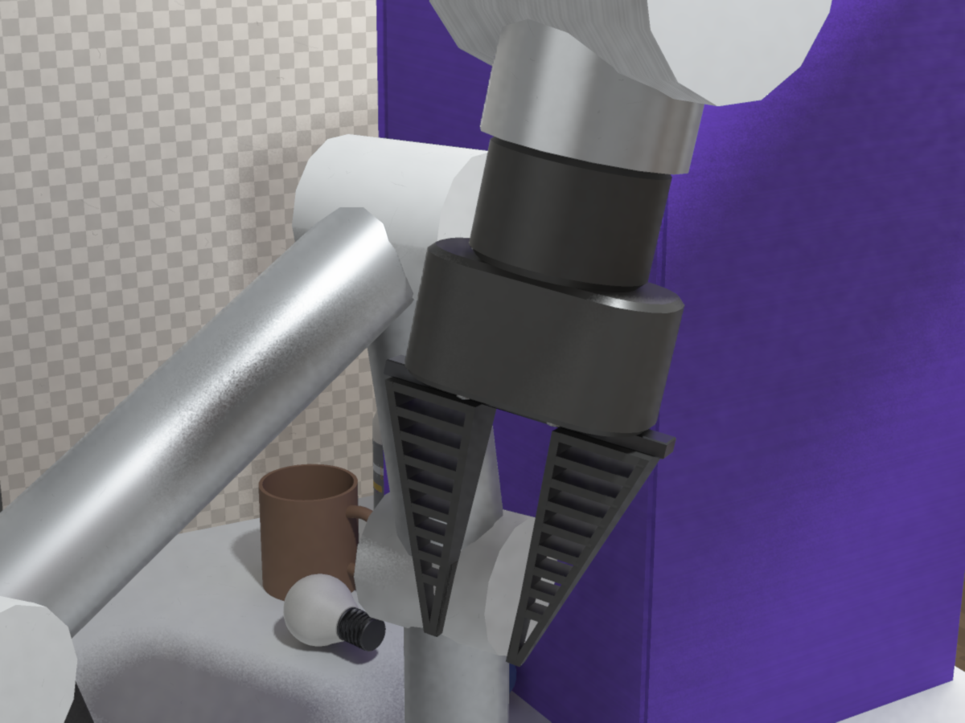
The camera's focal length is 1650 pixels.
Q1. Check whether the distance from the camera to the mug located at (308, 525) is below 63in.
A1. Yep.

Q2. Measured from the camera, is the bulb located at (329, 614) farther than the surface at (629, 631)?
A2. Yep.

Q3. How far is the mug located at (308, 525) to the bulb located at (329, 614)? No need to be exact.
A3. About 4in.

